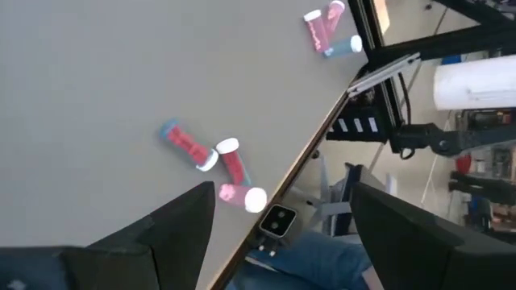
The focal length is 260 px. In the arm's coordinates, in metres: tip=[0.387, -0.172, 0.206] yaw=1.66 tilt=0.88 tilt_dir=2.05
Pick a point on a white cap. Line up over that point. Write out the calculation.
White cap: at (255, 200)
Spot straight below the gripper: (115, 162)
Offset right in the picture ~ 0.114 m
Offset up in the picture ~ -0.046 m
Picture right, in the arm's axes = (cos(yaw), sin(yaw)) = (cos(1.66), sin(1.66)) = (-0.089, 0.996)
Picture up, in the arm's axes = (-sin(yaw), cos(yaw)) = (-0.996, -0.089)
Move = offset right * picture right + offset up * picture up = 0.114 * (-0.089, 0.996) + (-0.046) * (-0.996, -0.089) = (0.036, 0.118) m
Target = tip + move = (0.387, -0.172) + (0.036, 0.118) = (0.423, -0.054) m
Distance to move = sqrt(0.036**2 + 0.118**2) = 0.123 m
Lined up before moving (within 0.02 m)? 0.123 >= 0.02, so no
